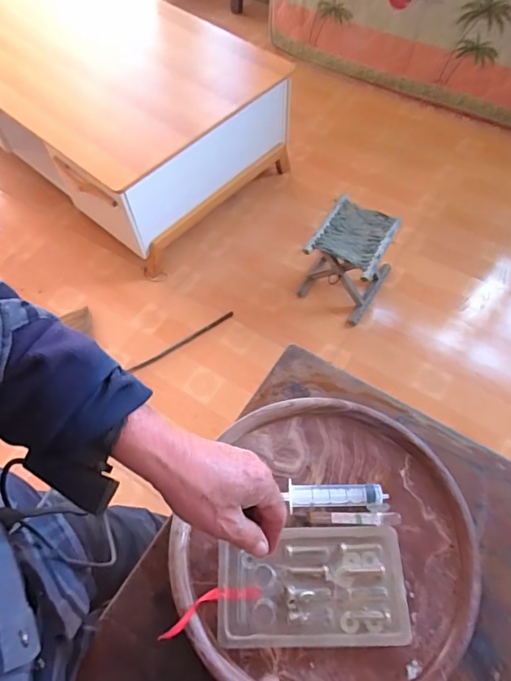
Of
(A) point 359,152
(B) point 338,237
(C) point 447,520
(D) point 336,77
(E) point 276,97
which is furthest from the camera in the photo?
(D) point 336,77

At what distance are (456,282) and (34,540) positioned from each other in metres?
1.58

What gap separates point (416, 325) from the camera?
1.59 meters

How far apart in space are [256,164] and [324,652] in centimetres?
160.2

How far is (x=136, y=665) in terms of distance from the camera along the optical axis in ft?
1.48

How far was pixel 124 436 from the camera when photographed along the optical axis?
13.85 inches

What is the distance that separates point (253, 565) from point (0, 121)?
179.9 cm

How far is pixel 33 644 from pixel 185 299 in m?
1.42

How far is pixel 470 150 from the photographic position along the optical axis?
188.1cm

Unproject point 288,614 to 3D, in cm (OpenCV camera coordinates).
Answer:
(3.1, 25.8, 44.8)

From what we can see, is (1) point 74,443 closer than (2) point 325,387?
Yes

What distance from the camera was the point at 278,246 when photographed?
66.52 inches

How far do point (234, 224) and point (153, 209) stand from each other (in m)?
0.37

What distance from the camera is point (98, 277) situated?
5.749 feet

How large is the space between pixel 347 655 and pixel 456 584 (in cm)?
12.4

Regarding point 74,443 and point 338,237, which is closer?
point 74,443

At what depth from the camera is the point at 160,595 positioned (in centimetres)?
48.1

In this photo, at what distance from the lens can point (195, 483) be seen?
36.3 centimetres

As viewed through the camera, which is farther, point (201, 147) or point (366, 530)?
point (201, 147)

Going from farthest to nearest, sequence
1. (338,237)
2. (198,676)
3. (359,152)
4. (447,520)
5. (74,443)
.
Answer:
(359,152)
(338,237)
(447,520)
(198,676)
(74,443)

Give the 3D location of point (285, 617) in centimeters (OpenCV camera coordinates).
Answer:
(2.8, 26.2, 44.8)

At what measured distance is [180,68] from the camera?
1413 mm

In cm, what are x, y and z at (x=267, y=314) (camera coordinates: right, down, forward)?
(4.2, -9.0, 164.1)
